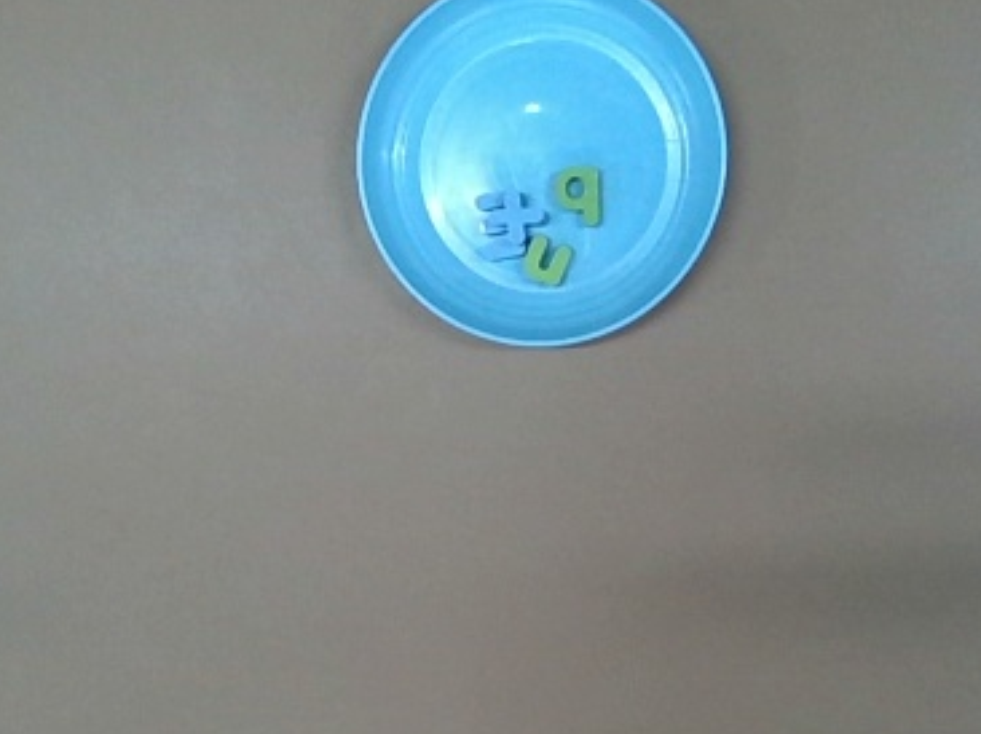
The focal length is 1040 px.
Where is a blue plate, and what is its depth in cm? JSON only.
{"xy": [540, 129], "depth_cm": 57.3}
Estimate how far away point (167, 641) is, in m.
0.640
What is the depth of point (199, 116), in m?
0.589
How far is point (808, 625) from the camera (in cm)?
61.2
